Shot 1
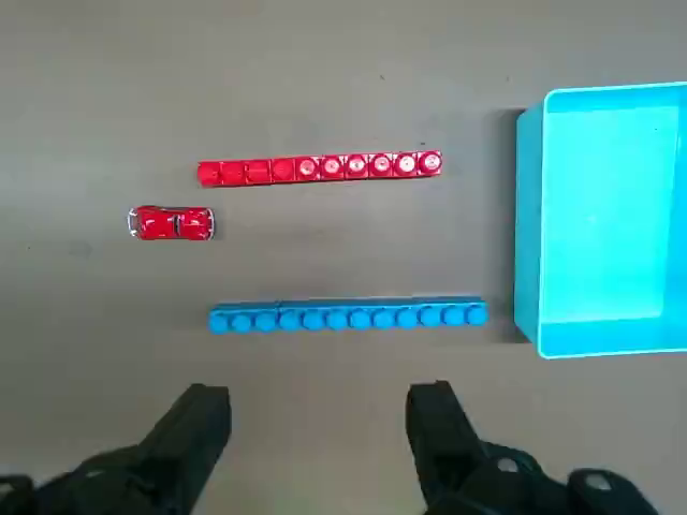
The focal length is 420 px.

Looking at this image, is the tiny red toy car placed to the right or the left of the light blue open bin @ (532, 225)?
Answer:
Left
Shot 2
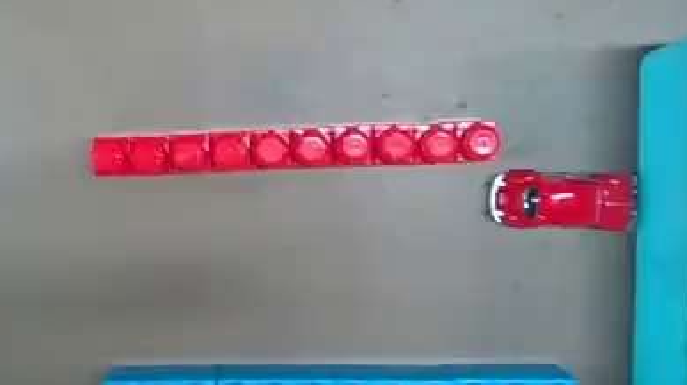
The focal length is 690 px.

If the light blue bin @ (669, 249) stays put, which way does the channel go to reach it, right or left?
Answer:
Right
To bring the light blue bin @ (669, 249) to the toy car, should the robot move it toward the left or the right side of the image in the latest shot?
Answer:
Left
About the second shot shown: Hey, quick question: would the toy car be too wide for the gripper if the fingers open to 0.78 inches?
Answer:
Yep
